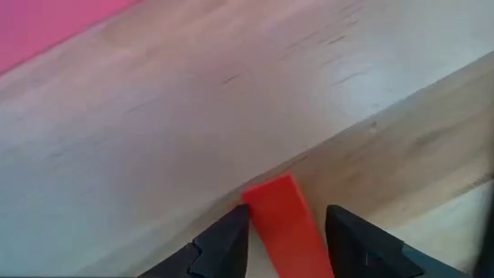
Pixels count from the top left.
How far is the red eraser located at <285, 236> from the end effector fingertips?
~0.3 inches.

